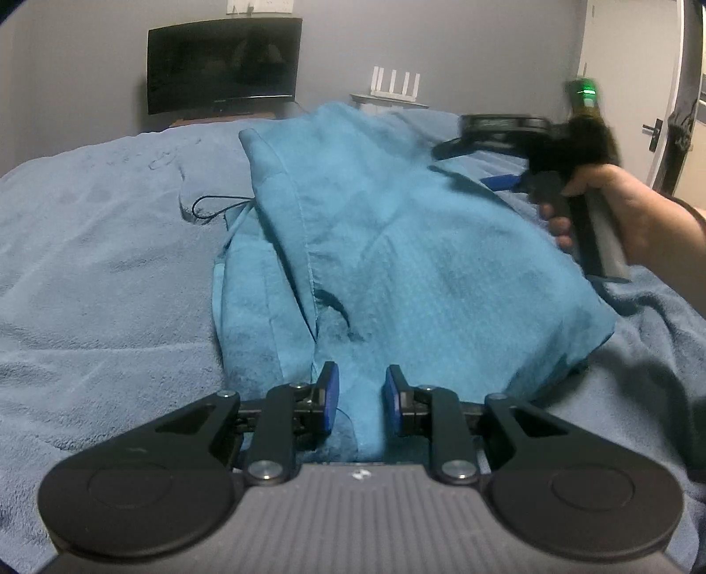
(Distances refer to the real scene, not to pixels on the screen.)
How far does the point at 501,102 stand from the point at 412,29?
0.816m

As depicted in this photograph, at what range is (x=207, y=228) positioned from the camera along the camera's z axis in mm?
349

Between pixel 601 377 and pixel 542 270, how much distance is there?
16.4 centimetres

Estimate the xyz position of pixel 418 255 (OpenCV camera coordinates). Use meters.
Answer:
(0.035, -0.024, 0.201)

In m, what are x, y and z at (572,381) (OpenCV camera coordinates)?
(0.193, 0.079, 0.249)

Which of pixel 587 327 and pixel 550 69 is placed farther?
pixel 550 69

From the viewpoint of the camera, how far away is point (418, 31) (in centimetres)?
143.4

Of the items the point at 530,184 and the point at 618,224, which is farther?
the point at 530,184

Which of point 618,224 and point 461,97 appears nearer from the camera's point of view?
point 618,224

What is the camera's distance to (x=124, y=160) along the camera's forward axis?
0.542 meters

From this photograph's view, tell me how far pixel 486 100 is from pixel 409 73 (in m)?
0.587

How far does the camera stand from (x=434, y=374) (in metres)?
0.154

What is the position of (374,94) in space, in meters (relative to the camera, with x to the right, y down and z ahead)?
(0.067, -1.120, 1.598)

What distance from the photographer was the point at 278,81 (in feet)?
4.491

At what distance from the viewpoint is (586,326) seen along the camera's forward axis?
0.195 metres

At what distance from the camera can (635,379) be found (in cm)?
25.1

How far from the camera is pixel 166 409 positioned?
17.4 centimetres

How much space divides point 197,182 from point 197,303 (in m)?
0.282

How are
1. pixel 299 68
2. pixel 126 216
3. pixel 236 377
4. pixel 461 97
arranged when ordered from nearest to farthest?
pixel 236 377 < pixel 126 216 < pixel 299 68 < pixel 461 97

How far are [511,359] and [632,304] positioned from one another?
1.062 feet

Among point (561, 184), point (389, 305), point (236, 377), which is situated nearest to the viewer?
point (236, 377)

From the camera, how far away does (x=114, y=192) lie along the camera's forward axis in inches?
16.66

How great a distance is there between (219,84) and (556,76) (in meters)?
2.335
